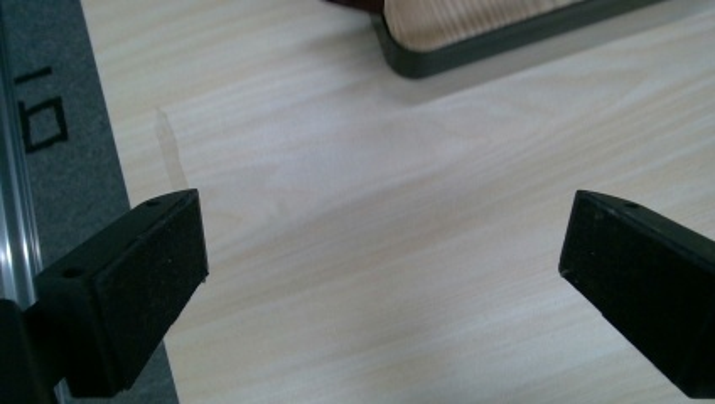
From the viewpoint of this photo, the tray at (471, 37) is 18.1 cm away.
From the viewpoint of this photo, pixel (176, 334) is 19.3 cm away.
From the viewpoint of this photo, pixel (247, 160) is 20.7 cm away.
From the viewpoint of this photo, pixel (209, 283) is 19.7 cm away.
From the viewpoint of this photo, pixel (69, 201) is 84.3 cm away.
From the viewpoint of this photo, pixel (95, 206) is 83.7 cm away.
